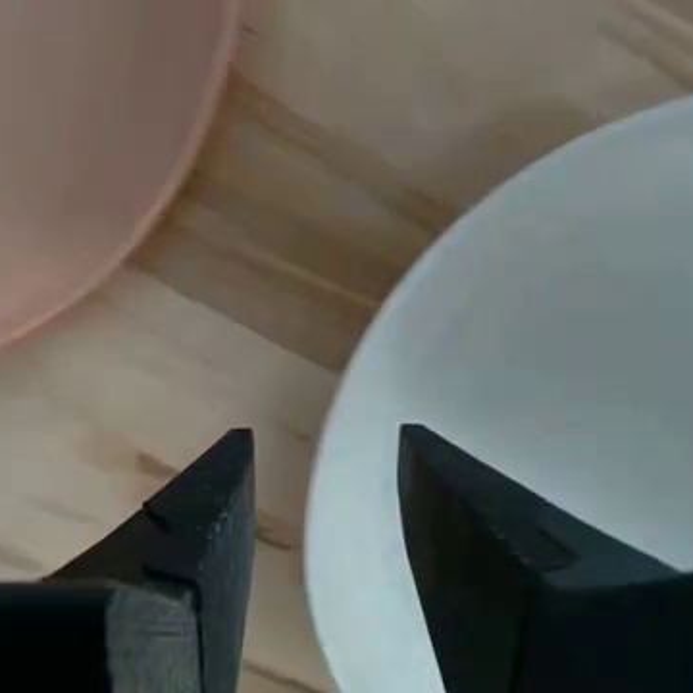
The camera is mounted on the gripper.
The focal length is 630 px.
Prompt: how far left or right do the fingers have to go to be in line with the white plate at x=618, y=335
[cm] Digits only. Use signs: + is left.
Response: -8.2

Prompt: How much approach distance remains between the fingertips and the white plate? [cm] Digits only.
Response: 6.0

